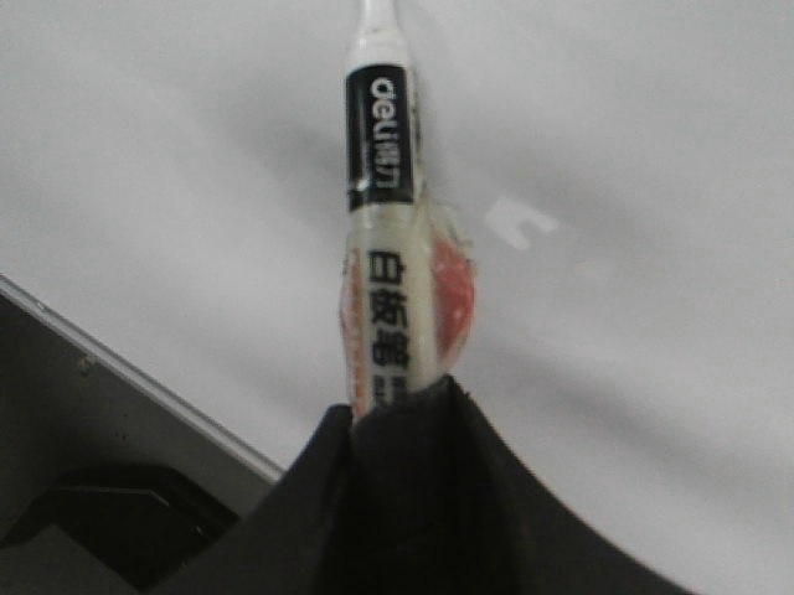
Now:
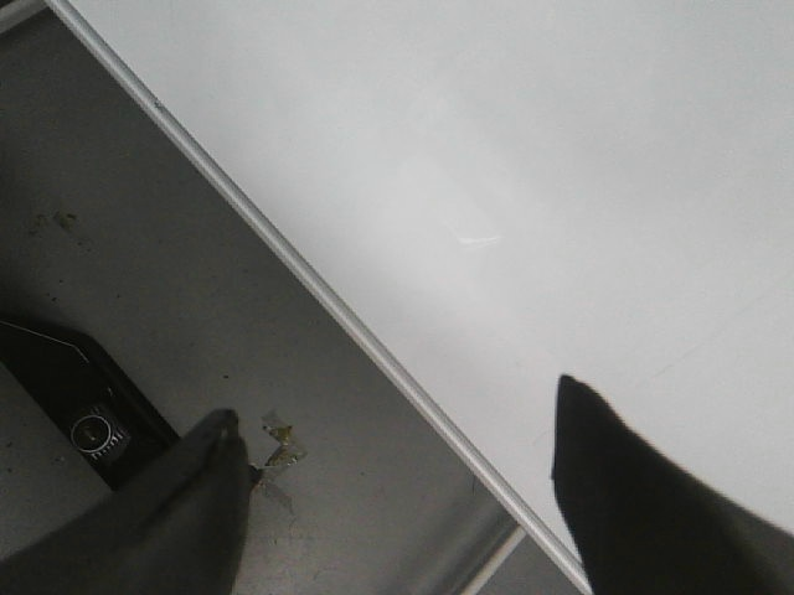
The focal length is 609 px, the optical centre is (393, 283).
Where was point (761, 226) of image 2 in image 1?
out of view
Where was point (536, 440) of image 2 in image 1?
out of view
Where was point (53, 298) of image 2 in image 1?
[123, 436]
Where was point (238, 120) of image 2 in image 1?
[132, 313]
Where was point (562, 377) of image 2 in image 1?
out of view
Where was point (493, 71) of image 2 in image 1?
hidden
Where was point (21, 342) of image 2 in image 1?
[93, 507]
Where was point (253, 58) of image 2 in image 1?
[107, 239]
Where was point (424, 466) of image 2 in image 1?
hidden
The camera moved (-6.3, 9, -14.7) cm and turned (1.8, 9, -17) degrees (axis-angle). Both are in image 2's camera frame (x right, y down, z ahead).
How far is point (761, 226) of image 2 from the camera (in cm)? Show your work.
In image 1: out of view, so can't triangulate
Estimated depth: about 28.1 cm
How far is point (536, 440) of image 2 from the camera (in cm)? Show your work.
In image 1: out of view, so can't triangulate
Estimated depth: about 40.5 cm
